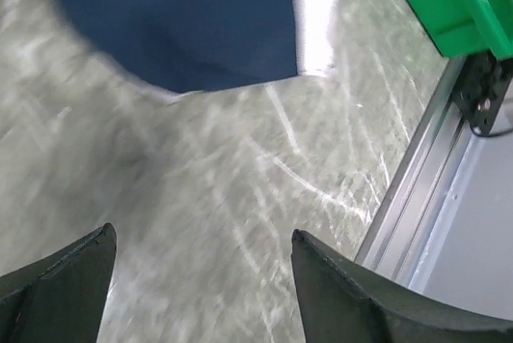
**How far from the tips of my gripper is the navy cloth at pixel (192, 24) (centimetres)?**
16.6

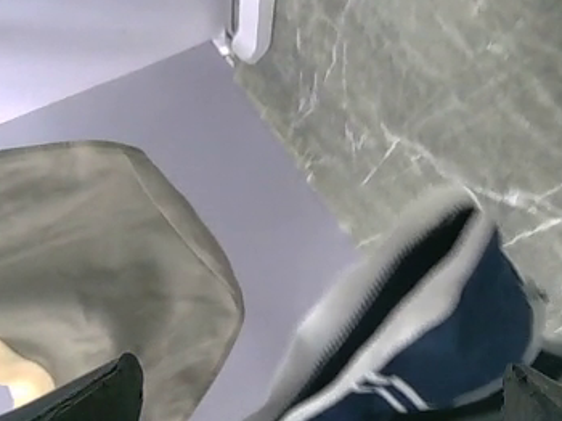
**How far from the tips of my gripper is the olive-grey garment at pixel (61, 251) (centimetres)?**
38.2

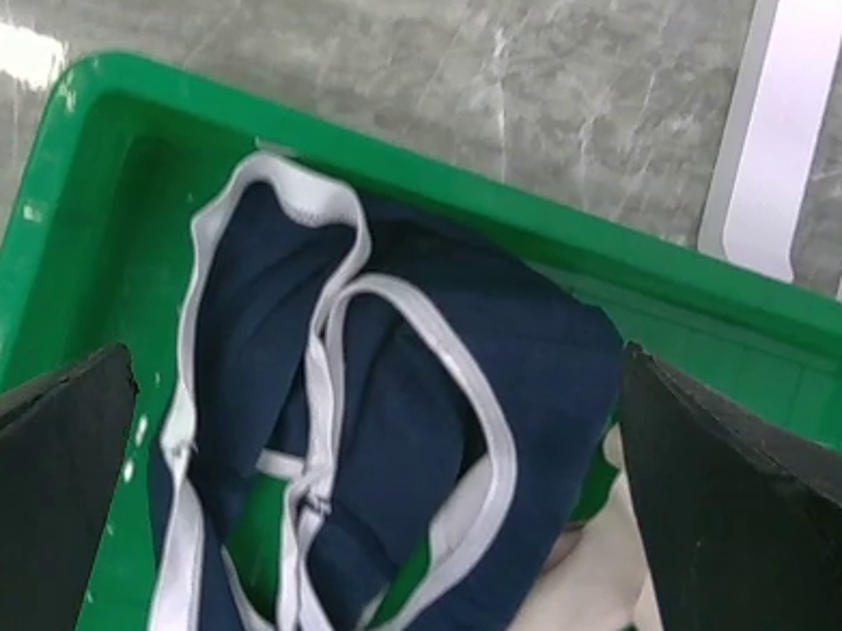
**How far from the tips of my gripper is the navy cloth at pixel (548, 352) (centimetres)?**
13.2

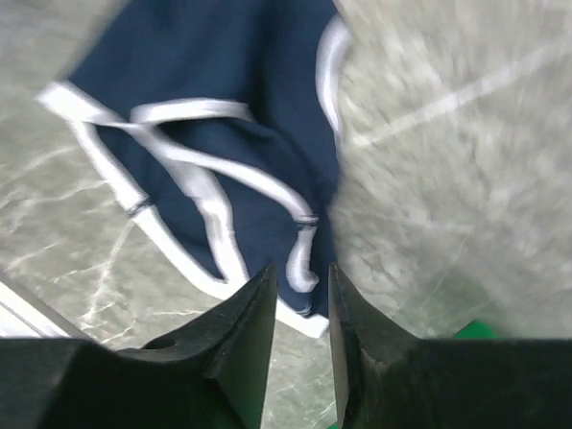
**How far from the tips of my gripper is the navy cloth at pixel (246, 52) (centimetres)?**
12.5

